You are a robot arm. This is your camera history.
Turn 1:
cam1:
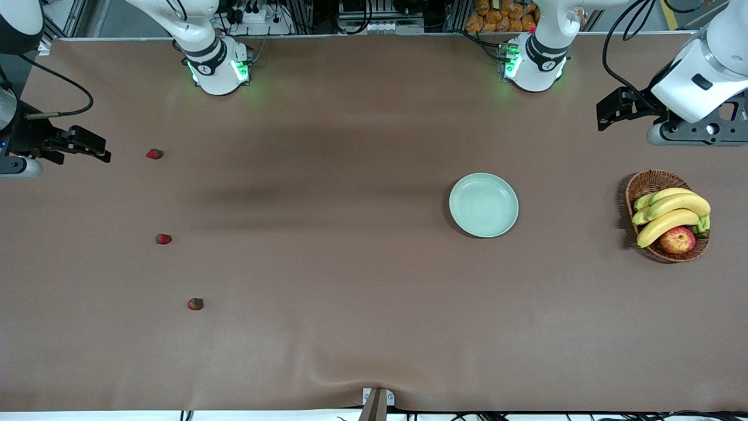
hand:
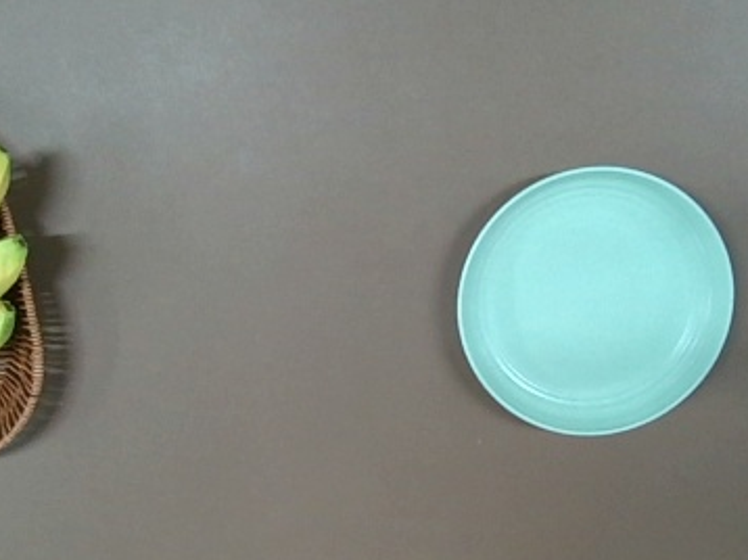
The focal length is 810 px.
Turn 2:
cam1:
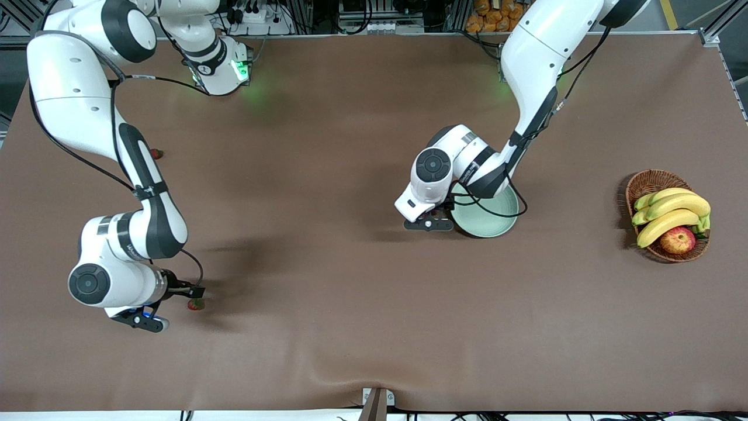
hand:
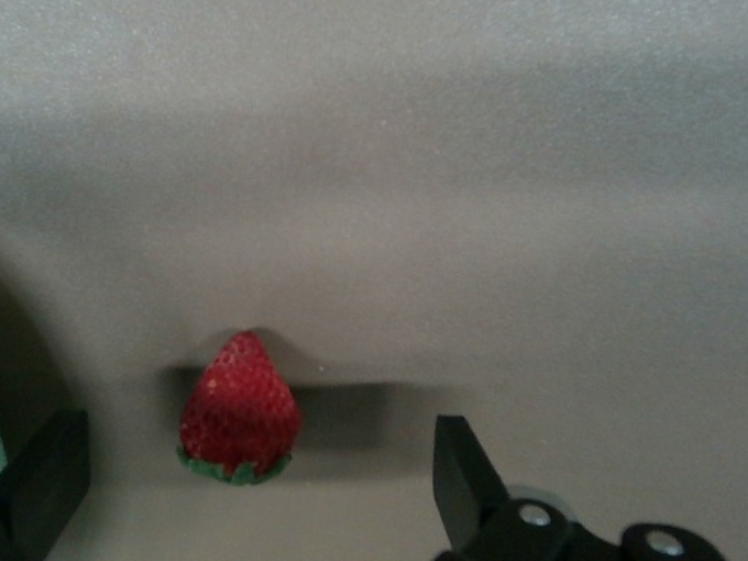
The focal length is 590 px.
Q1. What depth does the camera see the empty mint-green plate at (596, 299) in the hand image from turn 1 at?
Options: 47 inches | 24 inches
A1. 24 inches

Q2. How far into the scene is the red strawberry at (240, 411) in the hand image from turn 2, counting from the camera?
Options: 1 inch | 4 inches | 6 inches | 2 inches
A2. 6 inches

